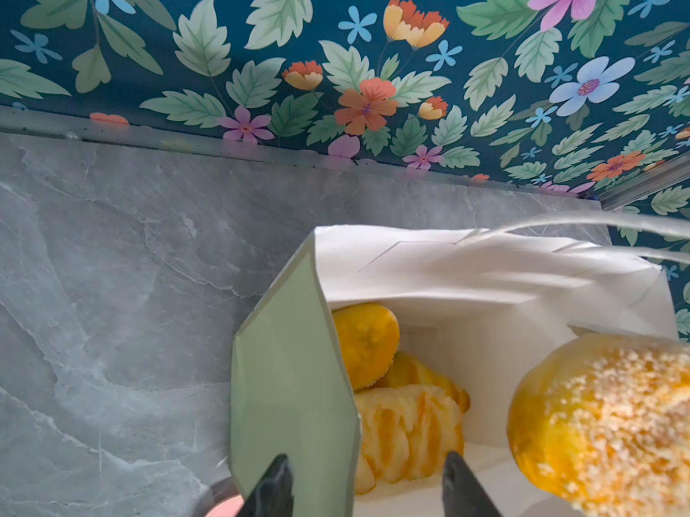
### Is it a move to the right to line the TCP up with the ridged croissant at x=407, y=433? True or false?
True.

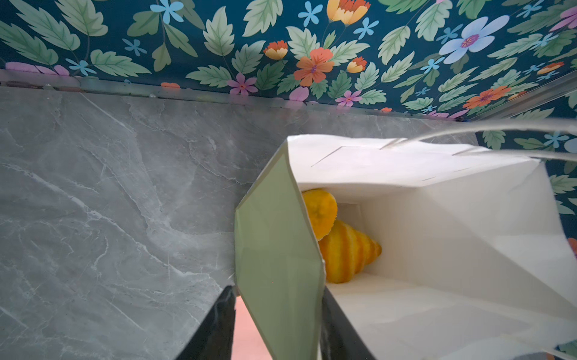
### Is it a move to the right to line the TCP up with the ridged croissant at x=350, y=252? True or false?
True.

